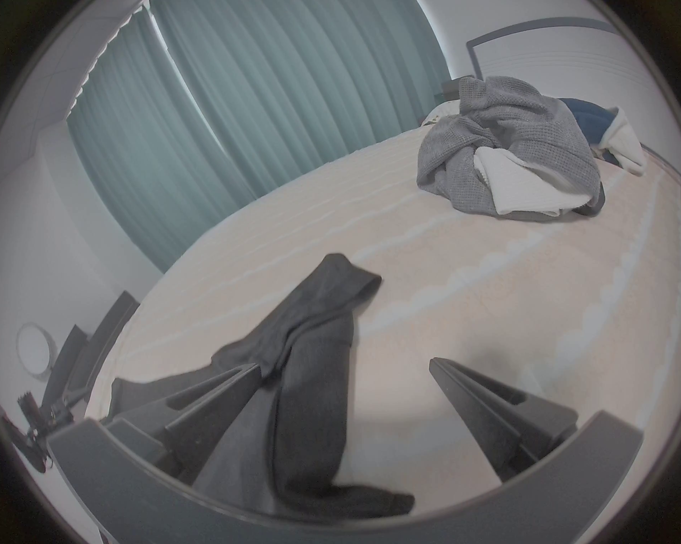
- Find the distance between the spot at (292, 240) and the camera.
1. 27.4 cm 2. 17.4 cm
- 1.
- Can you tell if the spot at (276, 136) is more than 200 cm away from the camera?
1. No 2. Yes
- 1.
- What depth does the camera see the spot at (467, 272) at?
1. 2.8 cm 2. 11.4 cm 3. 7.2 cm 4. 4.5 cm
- 2.
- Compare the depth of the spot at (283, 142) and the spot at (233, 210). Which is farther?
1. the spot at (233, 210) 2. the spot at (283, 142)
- 1.
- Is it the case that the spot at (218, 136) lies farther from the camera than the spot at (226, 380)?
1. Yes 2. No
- 1.
